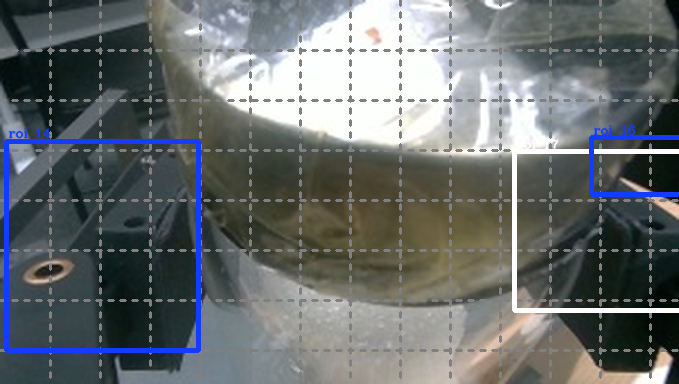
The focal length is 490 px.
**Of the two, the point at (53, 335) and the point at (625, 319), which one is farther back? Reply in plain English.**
From the camera's viewpoint, the farther of the point at (53, 335) and the point at (625, 319) is the point at (625, 319).

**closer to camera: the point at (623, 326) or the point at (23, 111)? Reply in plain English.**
Measured from the camera, the closer of the point at (623, 326) and the point at (23, 111) is the point at (623, 326).

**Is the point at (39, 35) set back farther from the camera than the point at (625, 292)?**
yes

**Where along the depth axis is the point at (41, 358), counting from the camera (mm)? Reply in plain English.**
Seen from the camera, the point at (41, 358) lies at a depth of 57 mm.

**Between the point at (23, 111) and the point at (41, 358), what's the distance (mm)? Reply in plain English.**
Between the point at (23, 111) and the point at (41, 358), the distance is 1944 mm.

